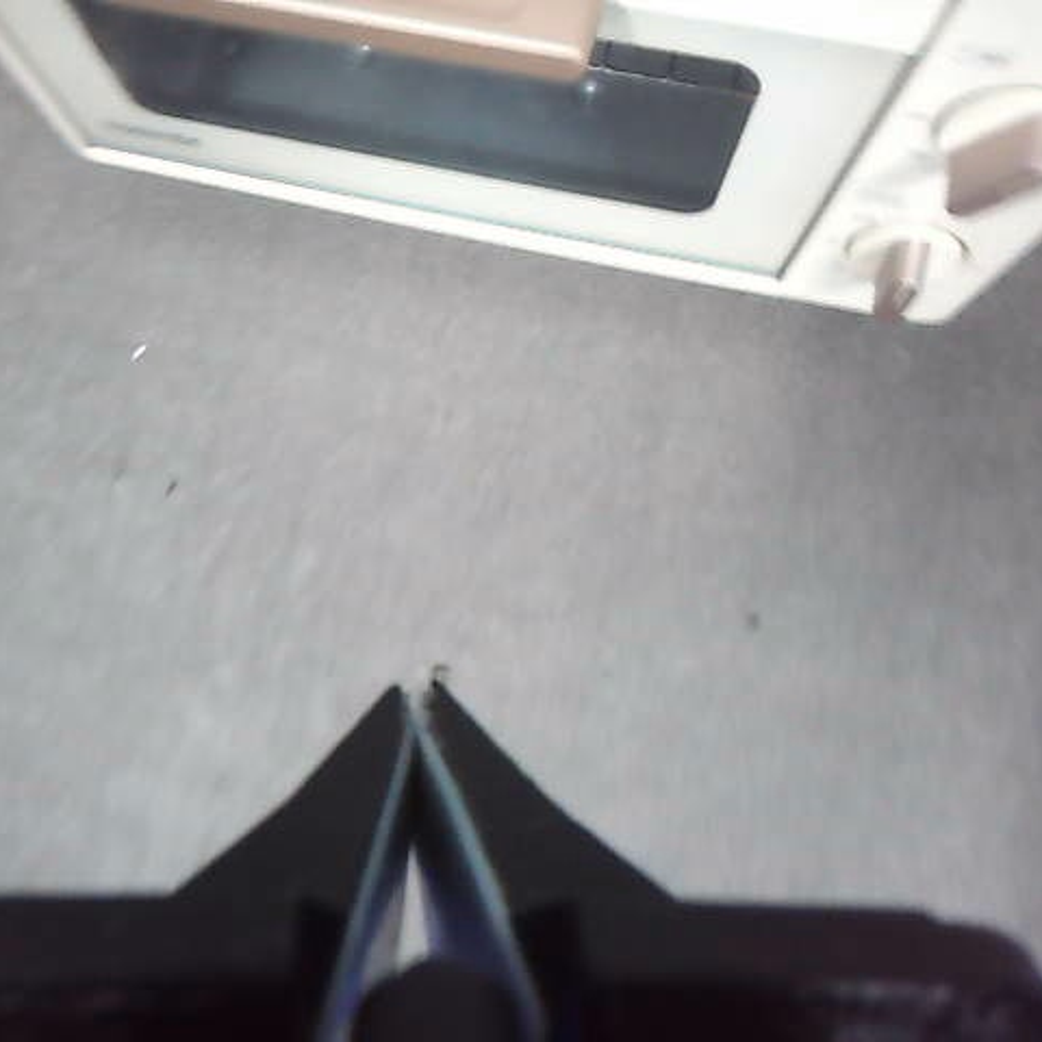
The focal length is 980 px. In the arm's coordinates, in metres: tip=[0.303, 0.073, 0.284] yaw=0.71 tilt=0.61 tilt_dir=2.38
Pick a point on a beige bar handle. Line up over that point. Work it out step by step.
Beige bar handle: pixel (532, 37)
Where the gripper would land: (460, 737)
Error right in the picture ≈ 0.021 m
Error up in the picture ≈ 0.163 m
Picture right, in the arm's axes = (cos(yaw), sin(yaw)) = (cos(0.71), sin(0.71)) = (0.758, 0.652)
Picture up, in the arm's axes = (-sin(yaw), cos(yaw)) = (-0.652, 0.758)
Move = error right × picture right + error up × picture up = 0.021 × (0.758, 0.652) + 0.163 × (-0.652, 0.758) = (-0.090, 0.137) m
Target = tip + move = (0.303, 0.073) + (-0.090, 0.137) = (0.213, 0.210) m
Distance to move = √((-0.090)² + 0.137²) = 0.164 m
Lined up to begin with (within 0.02 m)? 0.164 ≥ 0.02, so no
